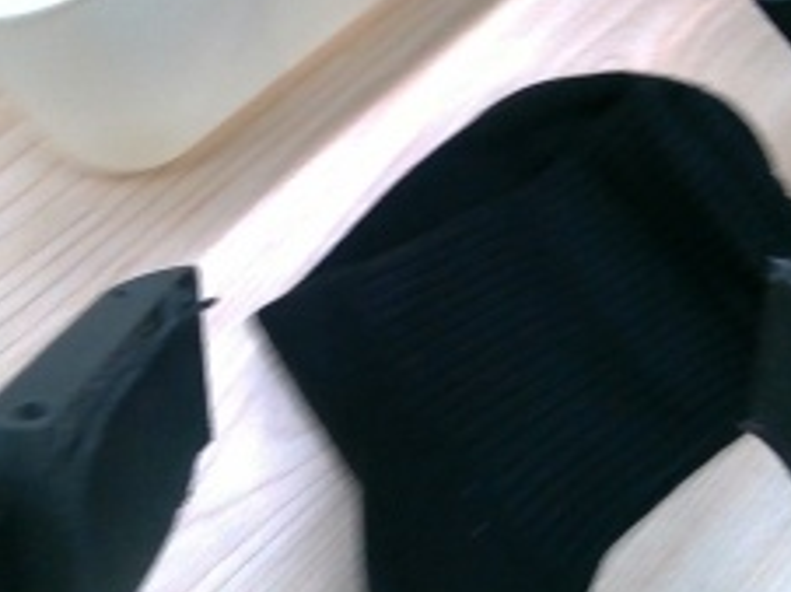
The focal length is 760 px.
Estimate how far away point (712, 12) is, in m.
0.231
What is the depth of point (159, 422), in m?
0.083
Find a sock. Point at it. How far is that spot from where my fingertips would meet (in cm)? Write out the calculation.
Where the fingertips would meet: pixel (467, 317), depth ≈ 11.4 cm
Sock: pixel (512, 338), depth ≈ 17.6 cm
Forward = object depth − fingertip depth = 17.6 − 11.4 = 6.2 cm
Right of the fingertips ≈ 1.6 cm
Down from the fingertips ≈ 0.9 cm
Straight-line distance = √(forward² + right² + down²) = √(6.2² + 1.6² + 0.9²) = 6.5 cm
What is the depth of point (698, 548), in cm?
17.7
